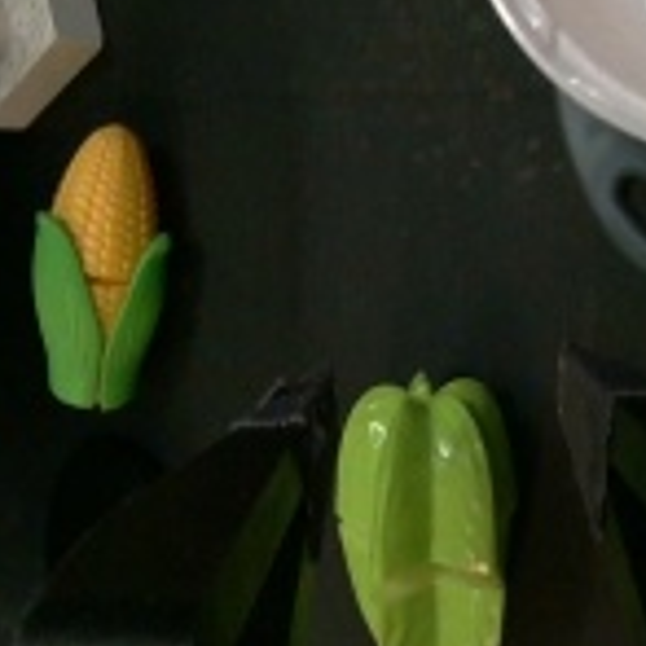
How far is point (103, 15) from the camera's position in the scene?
0.930 feet

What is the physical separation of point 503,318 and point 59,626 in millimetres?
132

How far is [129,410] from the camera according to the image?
0.993 ft

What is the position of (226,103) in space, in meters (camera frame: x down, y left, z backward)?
(-0.057, 0.033, -0.244)

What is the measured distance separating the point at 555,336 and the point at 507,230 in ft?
0.080

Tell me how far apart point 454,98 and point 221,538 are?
12.7 centimetres

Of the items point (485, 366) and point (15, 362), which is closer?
point (485, 366)

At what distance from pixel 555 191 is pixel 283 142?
0.095 metres

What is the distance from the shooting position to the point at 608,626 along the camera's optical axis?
0.559ft

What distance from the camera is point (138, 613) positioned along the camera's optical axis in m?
0.076

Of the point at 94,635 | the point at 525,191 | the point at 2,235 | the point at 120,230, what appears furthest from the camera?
the point at 2,235

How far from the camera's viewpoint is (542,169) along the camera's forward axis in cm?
16.9

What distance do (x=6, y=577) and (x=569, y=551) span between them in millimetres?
332

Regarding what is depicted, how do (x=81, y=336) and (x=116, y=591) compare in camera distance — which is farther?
(x=81, y=336)

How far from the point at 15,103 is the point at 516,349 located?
8.95 inches

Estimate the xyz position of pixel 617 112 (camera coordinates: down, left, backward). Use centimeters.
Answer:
(-2.6, -4.9, -10.9)

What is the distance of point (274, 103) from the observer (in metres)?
0.229

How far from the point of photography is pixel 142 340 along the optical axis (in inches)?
10.43

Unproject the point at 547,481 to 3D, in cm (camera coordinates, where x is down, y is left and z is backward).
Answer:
(3.2, -6.0, -17.8)

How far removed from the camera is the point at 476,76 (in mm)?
179

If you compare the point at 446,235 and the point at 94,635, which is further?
the point at 446,235

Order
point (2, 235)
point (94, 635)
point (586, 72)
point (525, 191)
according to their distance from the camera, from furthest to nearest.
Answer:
point (2, 235), point (525, 191), point (586, 72), point (94, 635)

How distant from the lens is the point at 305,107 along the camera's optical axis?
22.0cm
